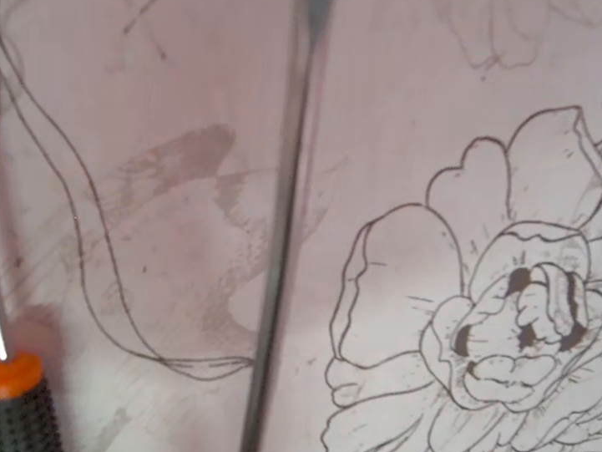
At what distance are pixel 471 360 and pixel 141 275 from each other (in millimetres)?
89

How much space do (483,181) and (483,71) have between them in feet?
0.074

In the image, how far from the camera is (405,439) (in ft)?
0.495

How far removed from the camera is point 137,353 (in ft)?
0.369

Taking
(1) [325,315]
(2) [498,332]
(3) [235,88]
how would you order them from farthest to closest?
(2) [498,332] → (1) [325,315] → (3) [235,88]

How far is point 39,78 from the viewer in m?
0.089

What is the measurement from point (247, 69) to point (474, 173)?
57 millimetres

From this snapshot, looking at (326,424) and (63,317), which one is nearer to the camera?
(63,317)

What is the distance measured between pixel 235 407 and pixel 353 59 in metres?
0.074

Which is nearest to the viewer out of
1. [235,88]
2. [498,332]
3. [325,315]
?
[235,88]

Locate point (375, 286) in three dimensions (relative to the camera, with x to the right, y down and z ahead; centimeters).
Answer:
(1.6, 1.3, 13.1)

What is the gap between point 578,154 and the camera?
14.1 cm

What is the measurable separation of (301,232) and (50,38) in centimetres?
5.9

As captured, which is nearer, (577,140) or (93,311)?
(93,311)

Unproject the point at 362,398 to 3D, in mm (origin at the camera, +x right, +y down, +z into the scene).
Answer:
(14, 40, 141)

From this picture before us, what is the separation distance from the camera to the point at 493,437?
0.164 metres

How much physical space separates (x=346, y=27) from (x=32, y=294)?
0.075m

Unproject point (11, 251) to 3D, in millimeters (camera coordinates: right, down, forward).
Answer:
(-53, 4, 96)

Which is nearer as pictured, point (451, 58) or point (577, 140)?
point (451, 58)

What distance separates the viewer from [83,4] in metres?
0.089

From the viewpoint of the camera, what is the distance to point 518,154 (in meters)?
0.134

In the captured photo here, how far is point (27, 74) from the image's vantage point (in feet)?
0.289

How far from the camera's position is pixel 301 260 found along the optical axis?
0.121 meters
